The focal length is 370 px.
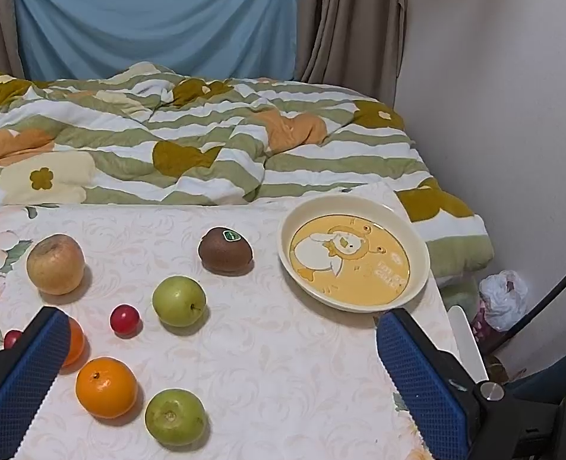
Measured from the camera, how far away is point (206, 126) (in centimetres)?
105.5

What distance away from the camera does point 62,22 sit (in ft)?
4.041

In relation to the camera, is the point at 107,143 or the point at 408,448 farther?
the point at 107,143

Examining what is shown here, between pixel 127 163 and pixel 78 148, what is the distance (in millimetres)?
215

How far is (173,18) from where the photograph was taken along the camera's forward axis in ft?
4.438

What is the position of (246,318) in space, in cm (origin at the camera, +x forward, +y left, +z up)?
(39.4, 3.9, -9.7)

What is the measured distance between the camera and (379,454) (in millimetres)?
292

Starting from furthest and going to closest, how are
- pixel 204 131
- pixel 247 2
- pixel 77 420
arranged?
pixel 247 2
pixel 204 131
pixel 77 420

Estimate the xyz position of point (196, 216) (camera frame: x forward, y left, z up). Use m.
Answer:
(0.503, 0.121, 0.018)

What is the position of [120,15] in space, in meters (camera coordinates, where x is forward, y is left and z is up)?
(1.286, 0.681, 0.947)

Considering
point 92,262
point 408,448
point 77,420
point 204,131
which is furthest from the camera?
point 204,131

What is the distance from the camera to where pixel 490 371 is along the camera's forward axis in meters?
0.820

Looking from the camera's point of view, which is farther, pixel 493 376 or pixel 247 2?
pixel 247 2

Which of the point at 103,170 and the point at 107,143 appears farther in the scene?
the point at 107,143

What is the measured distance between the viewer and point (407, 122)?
1382 millimetres

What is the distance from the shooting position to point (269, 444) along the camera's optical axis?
29.3cm

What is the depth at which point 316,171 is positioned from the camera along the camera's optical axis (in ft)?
3.140

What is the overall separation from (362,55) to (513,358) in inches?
51.44

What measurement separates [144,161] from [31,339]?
2.763 feet

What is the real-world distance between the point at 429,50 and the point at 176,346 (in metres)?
1.275

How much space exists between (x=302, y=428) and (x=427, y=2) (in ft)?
4.476

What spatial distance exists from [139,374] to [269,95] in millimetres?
1130

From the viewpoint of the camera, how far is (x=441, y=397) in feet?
0.249
